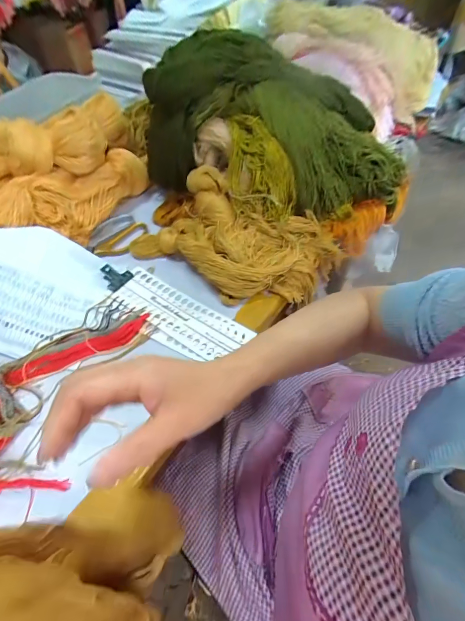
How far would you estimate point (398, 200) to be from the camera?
1.989ft

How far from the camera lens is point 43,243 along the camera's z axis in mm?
535

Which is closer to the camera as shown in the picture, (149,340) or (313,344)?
(313,344)

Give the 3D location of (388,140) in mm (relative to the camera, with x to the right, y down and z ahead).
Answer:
(362, -395, 754)

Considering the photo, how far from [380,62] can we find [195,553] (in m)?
1.044

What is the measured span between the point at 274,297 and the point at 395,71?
655 millimetres

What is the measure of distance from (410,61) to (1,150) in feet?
2.938

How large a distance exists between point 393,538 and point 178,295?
424 millimetres

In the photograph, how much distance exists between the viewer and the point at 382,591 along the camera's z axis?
0.577 feet

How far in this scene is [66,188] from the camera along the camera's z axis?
57.6cm

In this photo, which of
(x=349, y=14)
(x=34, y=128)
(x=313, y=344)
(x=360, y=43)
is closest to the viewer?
(x=313, y=344)

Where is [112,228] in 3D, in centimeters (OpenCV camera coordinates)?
(-23.5, -16.1, 63.5)

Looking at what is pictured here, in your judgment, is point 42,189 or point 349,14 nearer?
point 42,189

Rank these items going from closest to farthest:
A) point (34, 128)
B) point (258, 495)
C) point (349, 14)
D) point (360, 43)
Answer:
point (258, 495), point (34, 128), point (360, 43), point (349, 14)

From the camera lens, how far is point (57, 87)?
92.0 centimetres

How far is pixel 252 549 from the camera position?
1.350 feet

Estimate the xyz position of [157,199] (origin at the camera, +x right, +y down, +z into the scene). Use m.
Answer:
(-0.165, -0.244, 0.716)

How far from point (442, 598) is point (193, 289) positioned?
0.461 metres

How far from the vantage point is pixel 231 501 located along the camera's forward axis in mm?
453

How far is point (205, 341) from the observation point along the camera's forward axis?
1.555 feet

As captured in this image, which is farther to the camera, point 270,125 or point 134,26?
point 134,26

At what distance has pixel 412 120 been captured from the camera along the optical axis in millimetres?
822

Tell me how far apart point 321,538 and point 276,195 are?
0.484 metres
